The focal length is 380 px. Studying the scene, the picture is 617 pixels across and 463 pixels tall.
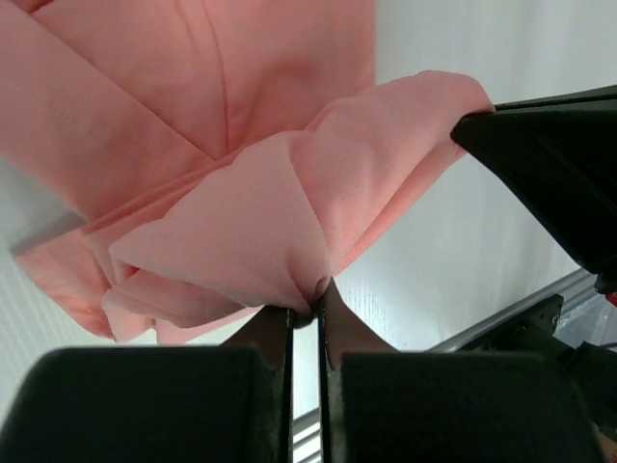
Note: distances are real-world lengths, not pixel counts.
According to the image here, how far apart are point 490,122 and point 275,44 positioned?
0.131 meters

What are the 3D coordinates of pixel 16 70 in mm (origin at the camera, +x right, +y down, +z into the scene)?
(-131, -73, 166)

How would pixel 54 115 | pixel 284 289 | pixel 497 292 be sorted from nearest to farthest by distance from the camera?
pixel 284 289 < pixel 54 115 < pixel 497 292

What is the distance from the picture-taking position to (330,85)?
245mm

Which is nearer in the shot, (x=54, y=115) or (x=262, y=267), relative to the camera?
(x=262, y=267)

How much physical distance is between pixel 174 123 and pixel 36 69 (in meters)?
0.063

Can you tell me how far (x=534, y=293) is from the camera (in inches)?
19.49

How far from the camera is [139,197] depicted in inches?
8.02

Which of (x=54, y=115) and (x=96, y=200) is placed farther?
(x=96, y=200)

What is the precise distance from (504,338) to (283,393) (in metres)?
0.505

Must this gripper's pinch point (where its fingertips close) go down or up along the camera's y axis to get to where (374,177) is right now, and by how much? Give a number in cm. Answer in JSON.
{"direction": "up", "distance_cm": 3.9}

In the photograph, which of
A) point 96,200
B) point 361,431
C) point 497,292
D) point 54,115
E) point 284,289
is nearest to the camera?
point 361,431

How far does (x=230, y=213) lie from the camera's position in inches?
4.62

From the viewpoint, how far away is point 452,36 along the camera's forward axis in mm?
280

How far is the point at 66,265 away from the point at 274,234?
150 mm

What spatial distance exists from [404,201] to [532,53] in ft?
0.874

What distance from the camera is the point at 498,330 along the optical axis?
1.526 feet

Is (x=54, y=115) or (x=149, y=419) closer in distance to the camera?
(x=149, y=419)

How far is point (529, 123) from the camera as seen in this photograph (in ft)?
0.491

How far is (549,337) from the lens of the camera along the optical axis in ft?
1.522

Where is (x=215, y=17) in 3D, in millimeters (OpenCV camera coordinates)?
(-51, -115, 199)

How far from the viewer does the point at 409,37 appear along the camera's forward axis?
0.858 feet

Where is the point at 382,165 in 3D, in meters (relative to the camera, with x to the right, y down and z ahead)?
(0.027, -0.026, 0.143)

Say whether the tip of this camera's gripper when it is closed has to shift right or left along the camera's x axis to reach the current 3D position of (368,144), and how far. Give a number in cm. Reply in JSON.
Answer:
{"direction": "right", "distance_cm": 2.3}

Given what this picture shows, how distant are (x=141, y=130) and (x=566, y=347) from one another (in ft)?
1.648

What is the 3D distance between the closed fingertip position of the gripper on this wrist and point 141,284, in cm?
6.8

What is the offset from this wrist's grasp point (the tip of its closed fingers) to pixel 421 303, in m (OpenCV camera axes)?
(0.112, 0.051, 0.226)
